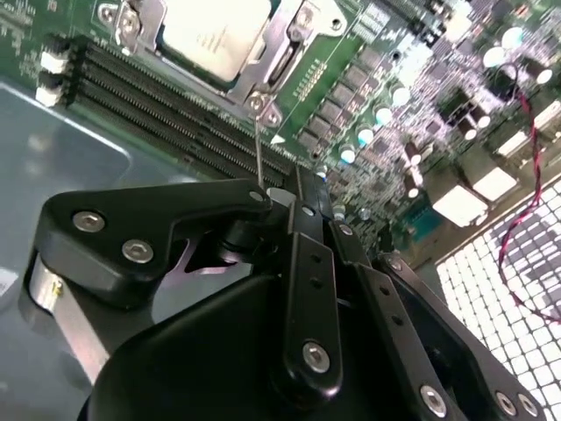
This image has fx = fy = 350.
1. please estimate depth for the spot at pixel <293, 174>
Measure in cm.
14.9
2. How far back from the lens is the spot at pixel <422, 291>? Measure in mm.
109
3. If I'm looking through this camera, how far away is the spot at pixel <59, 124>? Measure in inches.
7.6
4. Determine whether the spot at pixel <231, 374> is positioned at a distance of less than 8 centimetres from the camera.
yep
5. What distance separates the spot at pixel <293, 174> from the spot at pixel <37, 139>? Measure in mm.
136
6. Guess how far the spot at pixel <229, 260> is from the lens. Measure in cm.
10.7
